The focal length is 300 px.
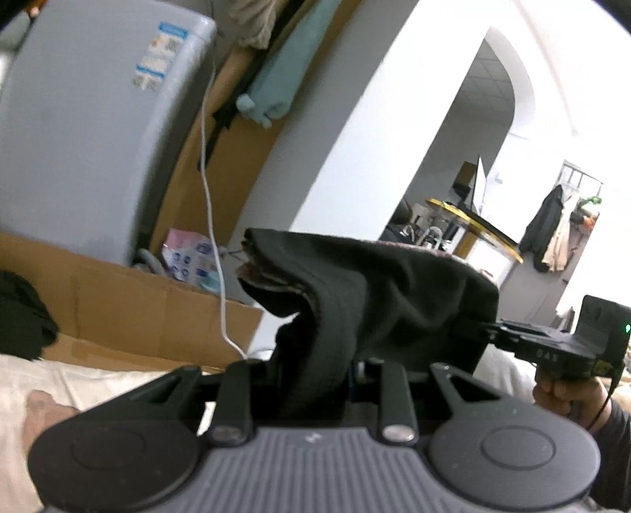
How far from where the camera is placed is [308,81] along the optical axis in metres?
0.699

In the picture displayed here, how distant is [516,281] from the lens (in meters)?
2.154

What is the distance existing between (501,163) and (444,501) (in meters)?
2.483

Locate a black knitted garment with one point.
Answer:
(379, 296)

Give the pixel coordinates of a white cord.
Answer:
[208,197]

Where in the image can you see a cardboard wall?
(138, 316)

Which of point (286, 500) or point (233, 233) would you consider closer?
point (286, 500)

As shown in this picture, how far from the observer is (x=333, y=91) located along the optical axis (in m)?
0.582

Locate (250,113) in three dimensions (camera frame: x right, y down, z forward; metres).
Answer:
(-0.165, -0.420, 0.655)

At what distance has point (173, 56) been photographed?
1.288ft

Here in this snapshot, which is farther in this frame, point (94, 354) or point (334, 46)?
point (334, 46)

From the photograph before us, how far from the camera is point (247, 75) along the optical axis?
0.625 metres

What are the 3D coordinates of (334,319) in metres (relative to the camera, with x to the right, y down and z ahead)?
(0.008, 0.016, 0.110)

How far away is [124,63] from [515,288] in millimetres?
2864

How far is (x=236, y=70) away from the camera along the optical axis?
2.040 feet

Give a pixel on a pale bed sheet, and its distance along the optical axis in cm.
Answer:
(99, 379), 45.7 cm

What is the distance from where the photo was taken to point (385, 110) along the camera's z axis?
531mm

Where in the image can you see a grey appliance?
[79, 138]

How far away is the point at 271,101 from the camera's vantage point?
626 millimetres

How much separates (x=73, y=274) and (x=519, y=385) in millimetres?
919

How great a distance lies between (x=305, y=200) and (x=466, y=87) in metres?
2.907

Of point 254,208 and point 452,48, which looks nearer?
point 452,48
